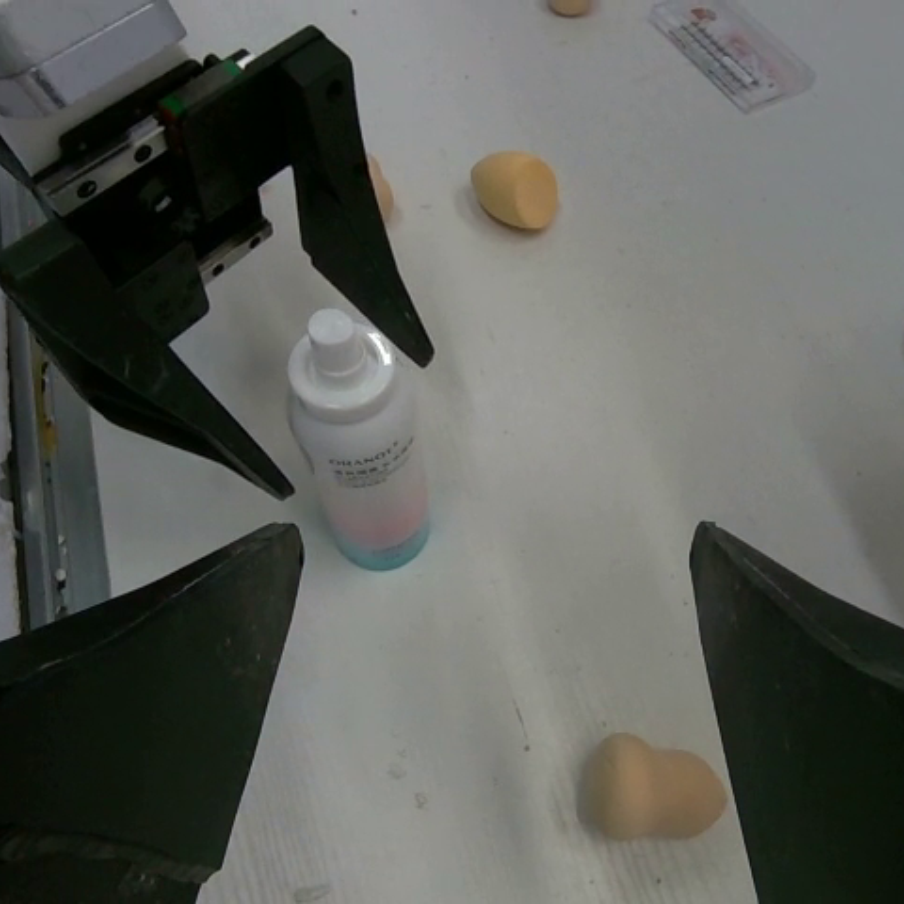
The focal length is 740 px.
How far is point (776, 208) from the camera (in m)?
0.471
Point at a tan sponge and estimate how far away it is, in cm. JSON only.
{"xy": [654, 788], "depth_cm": 27.7}
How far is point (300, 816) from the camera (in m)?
0.294
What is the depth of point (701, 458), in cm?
38.3
